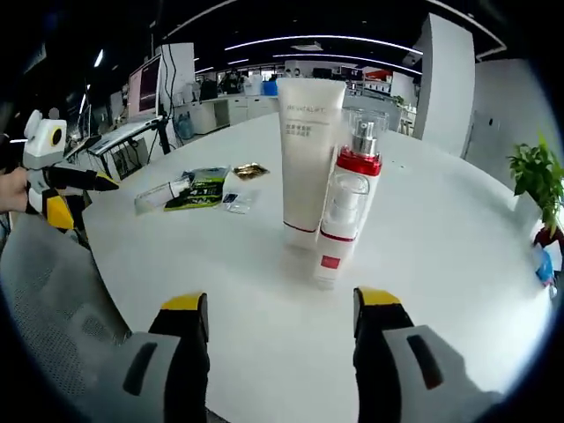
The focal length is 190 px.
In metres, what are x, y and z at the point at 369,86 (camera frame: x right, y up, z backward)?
(2.296, 3.200, -3.596)

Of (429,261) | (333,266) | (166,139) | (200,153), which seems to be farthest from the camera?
(166,139)

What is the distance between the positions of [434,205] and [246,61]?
20.185ft

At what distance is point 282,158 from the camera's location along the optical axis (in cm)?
17.1

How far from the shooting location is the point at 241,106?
101.27 inches

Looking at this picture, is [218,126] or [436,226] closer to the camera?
[436,226]

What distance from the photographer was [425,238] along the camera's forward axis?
0.228m

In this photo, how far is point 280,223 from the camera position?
26.3cm

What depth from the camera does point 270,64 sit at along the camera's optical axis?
427.1 centimetres

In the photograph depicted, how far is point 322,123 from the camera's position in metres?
0.137

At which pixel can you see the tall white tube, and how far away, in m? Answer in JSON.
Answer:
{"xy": [308, 158], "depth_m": 0.157}

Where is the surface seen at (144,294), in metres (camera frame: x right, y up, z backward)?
(-0.163, -0.101, -0.161)

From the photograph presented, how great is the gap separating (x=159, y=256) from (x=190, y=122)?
12.744 ft

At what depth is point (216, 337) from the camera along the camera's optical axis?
13.7 cm

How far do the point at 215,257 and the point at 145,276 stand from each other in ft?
0.336

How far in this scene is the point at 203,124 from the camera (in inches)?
123.42

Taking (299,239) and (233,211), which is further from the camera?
(233,211)

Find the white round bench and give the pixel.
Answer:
(457, 229)

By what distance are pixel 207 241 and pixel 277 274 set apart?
10.5 centimetres
